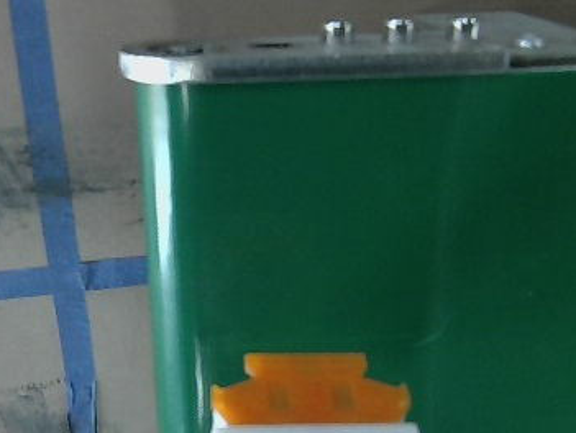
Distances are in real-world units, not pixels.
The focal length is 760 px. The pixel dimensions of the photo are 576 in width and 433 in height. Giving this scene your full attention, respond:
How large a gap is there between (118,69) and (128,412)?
4.73 inches

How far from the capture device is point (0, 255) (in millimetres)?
237

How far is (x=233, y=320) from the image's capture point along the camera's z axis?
179 millimetres

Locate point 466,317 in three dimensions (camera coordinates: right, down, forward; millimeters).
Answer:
(44, 25, 189)

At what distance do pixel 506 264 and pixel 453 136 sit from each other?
0.118ft

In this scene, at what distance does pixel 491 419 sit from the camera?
20.0cm

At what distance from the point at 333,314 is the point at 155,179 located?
2.11 inches

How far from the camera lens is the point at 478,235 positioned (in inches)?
7.17

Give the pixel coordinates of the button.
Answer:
(337,31)

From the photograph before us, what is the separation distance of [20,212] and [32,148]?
21mm

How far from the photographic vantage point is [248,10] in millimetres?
223

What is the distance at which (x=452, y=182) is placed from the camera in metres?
0.176

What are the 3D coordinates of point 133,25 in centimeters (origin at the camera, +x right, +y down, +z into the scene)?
(-4.5, -5.6, 21.9)

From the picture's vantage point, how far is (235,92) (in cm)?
16.1

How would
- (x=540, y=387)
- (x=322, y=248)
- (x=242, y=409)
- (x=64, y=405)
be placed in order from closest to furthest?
(x=242, y=409) < (x=322, y=248) < (x=540, y=387) < (x=64, y=405)

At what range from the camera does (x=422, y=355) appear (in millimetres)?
190

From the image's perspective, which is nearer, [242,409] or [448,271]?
[242,409]

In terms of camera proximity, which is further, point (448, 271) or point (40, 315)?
point (40, 315)
